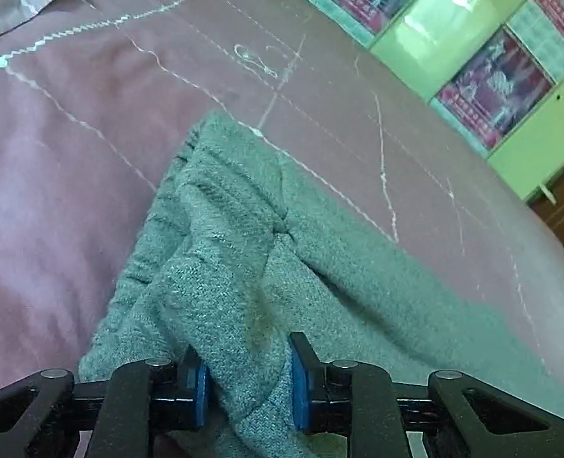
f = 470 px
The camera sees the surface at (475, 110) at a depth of 196.8 cm.
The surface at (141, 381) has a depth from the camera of 9.0 cm.
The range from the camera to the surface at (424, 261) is 41.3 cm.
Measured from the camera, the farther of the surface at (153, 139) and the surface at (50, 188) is the surface at (153, 139).
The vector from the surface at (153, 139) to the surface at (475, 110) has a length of 201.7 cm.
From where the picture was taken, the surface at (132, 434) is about 7.1 cm away.
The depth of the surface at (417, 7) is 174.6 cm.
